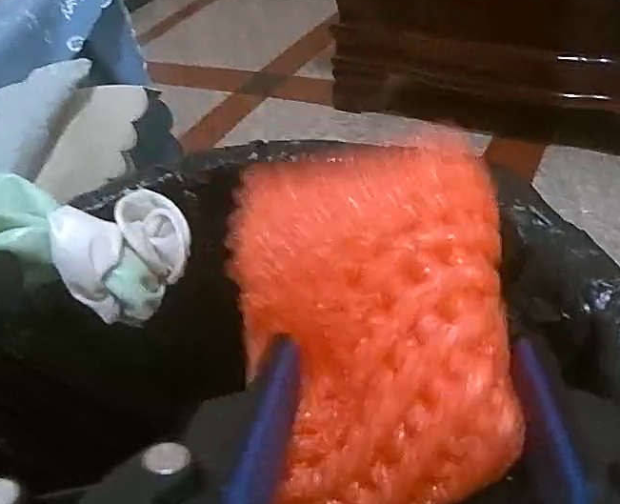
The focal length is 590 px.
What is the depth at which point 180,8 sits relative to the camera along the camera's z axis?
7.162 feet

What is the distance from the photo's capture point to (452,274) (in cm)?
11.8

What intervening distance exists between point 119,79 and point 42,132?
0.74 meters

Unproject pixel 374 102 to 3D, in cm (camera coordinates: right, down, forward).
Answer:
(14.3, -33.8, 128.7)

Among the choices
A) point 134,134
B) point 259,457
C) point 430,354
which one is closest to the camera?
point 259,457

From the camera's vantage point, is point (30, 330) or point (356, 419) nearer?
point (356, 419)

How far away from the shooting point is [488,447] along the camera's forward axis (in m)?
0.11

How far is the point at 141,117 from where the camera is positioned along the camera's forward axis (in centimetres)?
51.9

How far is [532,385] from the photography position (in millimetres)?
101

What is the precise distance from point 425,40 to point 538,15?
0.24 m

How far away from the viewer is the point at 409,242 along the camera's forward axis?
4.88 inches

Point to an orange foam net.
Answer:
(380, 308)

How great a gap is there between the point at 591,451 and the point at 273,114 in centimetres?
136.1

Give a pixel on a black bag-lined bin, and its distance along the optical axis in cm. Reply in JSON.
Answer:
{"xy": [607, 308], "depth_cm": 19.2}

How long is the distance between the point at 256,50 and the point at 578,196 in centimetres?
109.9

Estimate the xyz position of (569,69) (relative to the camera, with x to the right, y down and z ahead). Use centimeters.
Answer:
(47.1, -33.6, 96.0)

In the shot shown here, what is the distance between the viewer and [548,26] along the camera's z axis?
941 mm

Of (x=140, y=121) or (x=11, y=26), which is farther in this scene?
(x=11, y=26)

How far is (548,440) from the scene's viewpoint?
0.284ft
